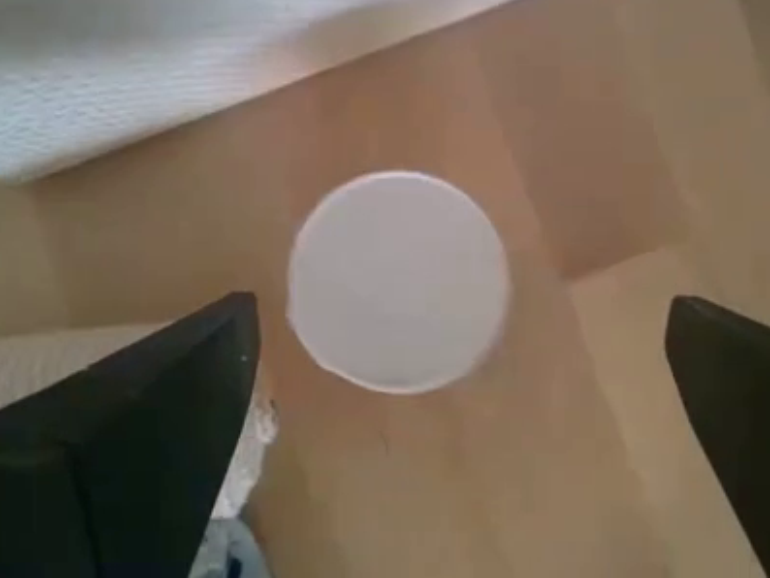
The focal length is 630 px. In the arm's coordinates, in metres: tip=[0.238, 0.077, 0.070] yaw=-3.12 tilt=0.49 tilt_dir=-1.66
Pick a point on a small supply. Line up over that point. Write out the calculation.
Small supply: pixel (400, 282)
Going straight down, the gripper lands at: (453, 331)
Offset right in the picture ≈ -0.011 m
Offset up in the picture ≈ 0.010 m
Picture right, in the arm's axes = (cos(yaw), sin(yaw)) = (cos(-3.12), sin(-3.12)) = (-1.000, -0.022)
Picture up, in the arm's axes = (-sin(yaw), cos(yaw)) = (0.022, -1.000)
Move = offset right × picture right + offset up × picture up = -0.011 × (-1.000, -0.022) + 0.010 × (0.022, -1.000) = (0.011, -0.010) m
New position = tip + move = (0.238, 0.077) + (0.011, -0.010) = (0.249, 0.067) m
Length of the move = √(0.011² + (-0.010)²) = 0.015 m
Lined up before the move (within 0.02 m)? 0.015 < 0.02, so yes
